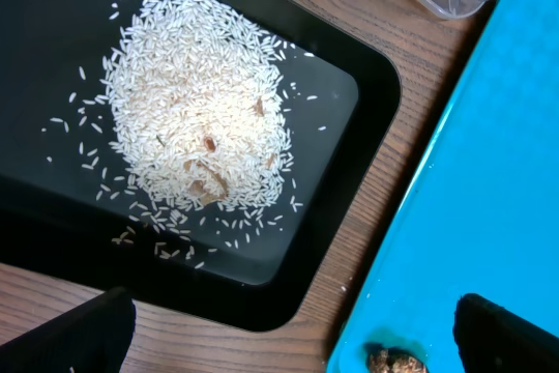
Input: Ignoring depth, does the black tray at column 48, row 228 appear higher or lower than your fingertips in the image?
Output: higher
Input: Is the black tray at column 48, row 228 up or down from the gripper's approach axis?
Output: down
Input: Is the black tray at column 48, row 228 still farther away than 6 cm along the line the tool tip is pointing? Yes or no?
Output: yes
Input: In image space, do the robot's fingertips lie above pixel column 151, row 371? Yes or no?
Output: yes
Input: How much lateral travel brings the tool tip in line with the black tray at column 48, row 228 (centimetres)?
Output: left by 15.6
